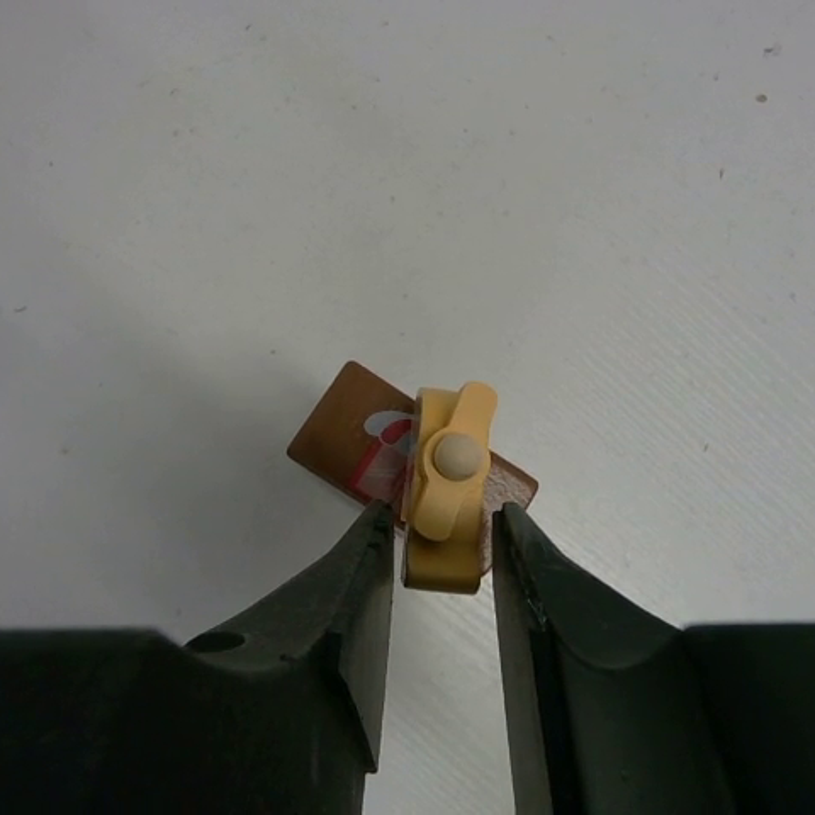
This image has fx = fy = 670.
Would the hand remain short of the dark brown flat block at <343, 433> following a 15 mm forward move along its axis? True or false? true
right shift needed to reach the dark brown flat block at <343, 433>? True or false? false
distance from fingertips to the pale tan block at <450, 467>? 0.019 m
